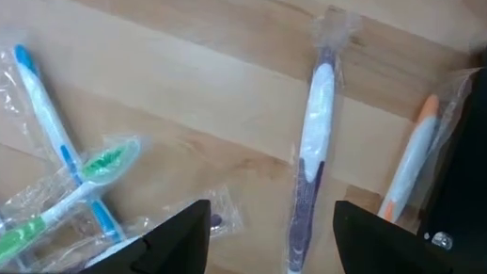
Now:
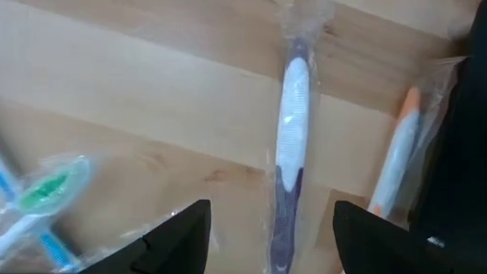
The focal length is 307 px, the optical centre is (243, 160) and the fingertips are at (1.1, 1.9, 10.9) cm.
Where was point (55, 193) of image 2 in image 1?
[112, 165]
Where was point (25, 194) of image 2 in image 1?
[86, 165]
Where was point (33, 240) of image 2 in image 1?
[86, 207]
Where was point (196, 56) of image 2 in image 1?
[235, 58]
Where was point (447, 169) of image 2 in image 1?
[458, 170]
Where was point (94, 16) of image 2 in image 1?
[150, 20]
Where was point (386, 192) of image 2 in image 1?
[400, 190]
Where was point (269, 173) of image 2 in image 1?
[293, 164]
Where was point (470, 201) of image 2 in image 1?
[479, 203]
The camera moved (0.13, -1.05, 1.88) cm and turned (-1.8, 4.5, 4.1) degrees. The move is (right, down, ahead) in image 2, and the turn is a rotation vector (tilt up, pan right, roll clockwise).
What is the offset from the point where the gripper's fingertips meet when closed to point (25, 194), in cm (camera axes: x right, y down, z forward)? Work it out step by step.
Same point in image 1: (86, 165)
Lens distortion: small
With the camera's turn undone = (86, 165) rotated by (1.8, -4.5, -4.1) degrees = (55, 168)
Parallax in x = 55 − 25 = 30 px
Pixels from centre = 55 − 243 = -188 px
Depth = (focal length × move right − pixels from centre × move ahead) / parallax = (307 × 0.13 − (-188) × 1.88) / 30 = (39.91 − (-353.44)) / 30 = 393.35 / 30 = 13.1 cm
Right of the camera = (x − centre x) × depth / focal length = (25 − 243) × 13.1 / 307 = -9.3 cm
Down from the camera = (y − centre y) × depth / focal length = (194 − 160) × 13.1 / 307 = 1.5 cm
From the fingertips = (right, down, depth) − fingertips = (-9.3, 1.5, 13.1) − (1.1, 1.9, 10.9) = (-10.4, -0.4, 2.2) cm
Would closing now pinch that exact spot? no
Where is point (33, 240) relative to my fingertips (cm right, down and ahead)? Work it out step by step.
Same point in image 1: (86, 207)
Lens distortion: small
With the camera's turn undone = (86, 207) rotated by (1.8, -4.5, -4.1) degrees = (59, 211)
Parallax in y = 211 − 240 = -29 px
Pixels from centre = 211 − 160 = 51 px
Depth = (focal length × move down − pixels from centre × move ahead) / parallax = (307 × (-1.05) − 51 × 1.88) / (-29) = (-322.35 − 95.88) / (-29) = -418.23 / (-29) = 14.4 cm
Right of the camera ≈ -10.0 cm
Down from the camera ≈ 3.8 cm
From the fingertips = (right, down, depth) − fingertips = (-10.0, 3.8, 14.4) − (1.1, 1.9, 10.9) = (-11.1, 1.9, 3.5) cm
Would closing now pinch that exact spot? no
